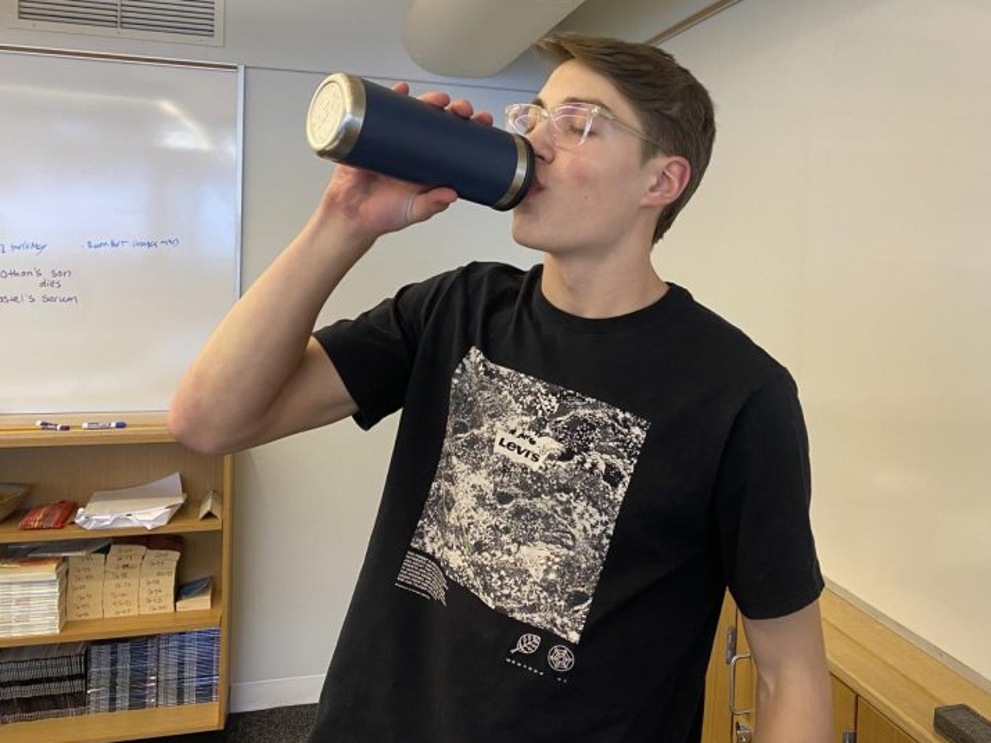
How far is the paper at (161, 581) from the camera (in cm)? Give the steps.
Opposite edges: (162, 548), (154, 614)
True size: about 21.6 cm
Size in pixels = sqrt((162 - 154)^2 + (614 - 548)^2) = 66 px
Focal length: about 810 px
Distance from the camera = focal length * true size / size in pixels = 810 * 21.6 / 66 = 265.1 cm
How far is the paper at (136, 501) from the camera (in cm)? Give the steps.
Opposite edges: (74, 522), (185, 495)
True size: about 36.6 cm
Size in pixels = sqrt((185 - 74)^2 + (522 - 495)^2) = 114 px
Distance from the camera = focal length * true size / size in pixels = 810 * 36.6 / 114 = 260.1 cm
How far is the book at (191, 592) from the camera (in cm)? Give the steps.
Opposite edges: (176, 595), (213, 595)
True size: about 12.0 cm
Size in pixels = 213 - 176 = 37 px
Distance from the camera = focal length * true size / size in pixels = 810 * 12.0 / 37 = 262.7 cm
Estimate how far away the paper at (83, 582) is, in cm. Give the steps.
Opposite edges: (86, 551), (83, 620)
True size: about 22.0 cm
Size in pixels = sqrt((86 - 83)^2 + (620 - 551)^2) = 69 px
Distance from the camera = focal length * true size / size in pixels = 810 * 22.0 / 69 = 258.3 cm
